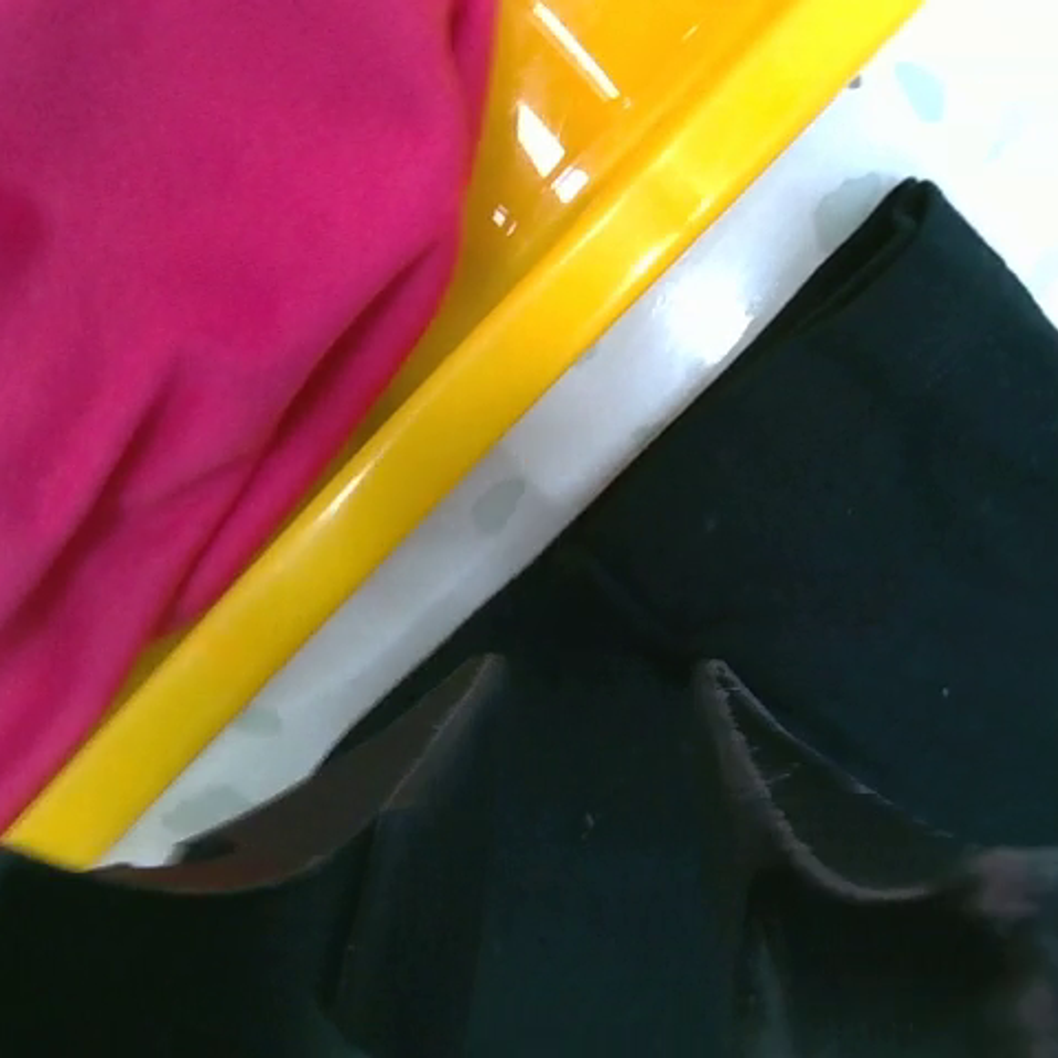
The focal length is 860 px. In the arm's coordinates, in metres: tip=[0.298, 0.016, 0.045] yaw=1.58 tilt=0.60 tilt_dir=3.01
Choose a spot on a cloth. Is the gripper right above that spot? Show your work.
Cloth: pixel (192, 203)
Going straight down, the gripper lands at: (588, 617)
Error right in the picture ≈ -0.050 m
Error up in the picture ≈ 0.073 m
Picture right, in the arm's axes = (cos(yaw), sin(yaw)) = (cos(1.58), sin(1.58)) = (-0.009, 1.000)
Picture up, in the arm's axes = (-sin(yaw), cos(yaw)) = (-1.000, -0.009)
Move = error right × picture right + error up × picture up = -0.050 × (-0.009, 1.000) + 0.073 × (-1.000, -0.009) = (-0.073, -0.051) m
Goal = tip + move = (0.298, 0.016) + (-0.073, -0.051) = (0.225, -0.035) m
Distance to move = √((-0.073)² + (-0.051)²) = 0.089 m
Lined up (within 0.02 m)? 0.089 ≥ 0.02, so no
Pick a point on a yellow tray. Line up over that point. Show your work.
Yellow tray: pixel (578, 170)
Going straight down, the gripper lands at: (588, 617)
Error right in the picture ≈ -0.001 m
Error up in the picture ≈ 0.086 m
Picture right, in the arm's axes = (cos(yaw), sin(yaw)) = (cos(1.58), sin(1.58)) = (-0.009, 1.000)
Picture up, in the arm's axes = (-sin(yaw), cos(yaw)) = (-1.000, -0.009)
Move = error right × picture right + error up × picture up = -0.001 × (-0.009, 1.000) + 0.086 × (-1.000, -0.009) = (-0.086, -0.002) m
Goal = tip + move = (0.298, 0.016) + (-0.086, -0.002) = (0.212, 0.014) m
Distance to move = √((-0.086)² + (-0.002)²) = 0.086 m
Lined up before moving (within 0.02 m)? 0.086 ≥ 0.02, so no
